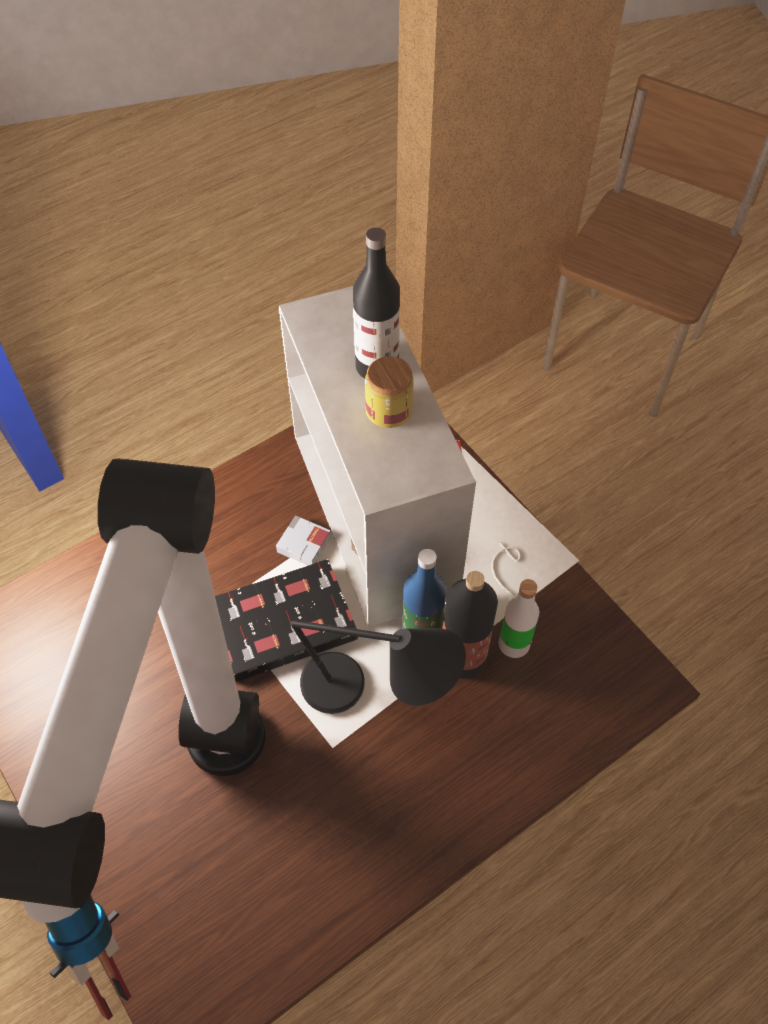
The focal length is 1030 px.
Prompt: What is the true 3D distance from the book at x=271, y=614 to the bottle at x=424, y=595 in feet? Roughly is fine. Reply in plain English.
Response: The direct distance between the book at x=271, y=614 and the bottle at x=424, y=595 works out to 1 foot.

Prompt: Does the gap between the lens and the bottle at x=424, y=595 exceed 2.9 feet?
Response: Yes.

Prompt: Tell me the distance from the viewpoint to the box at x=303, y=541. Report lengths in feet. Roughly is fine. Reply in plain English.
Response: From where the picture was taken, the box at x=303, y=541 is about 7 feet away.

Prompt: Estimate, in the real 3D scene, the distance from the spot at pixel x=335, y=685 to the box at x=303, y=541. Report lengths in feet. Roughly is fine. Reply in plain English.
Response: The real-world distance between the spot at pixel x=335, y=685 and the box at x=303, y=541 is approximately 1 foot.

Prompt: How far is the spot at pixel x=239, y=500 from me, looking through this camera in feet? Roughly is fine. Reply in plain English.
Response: The spot at pixel x=239, y=500 appears at a camera distance of 7 feet.

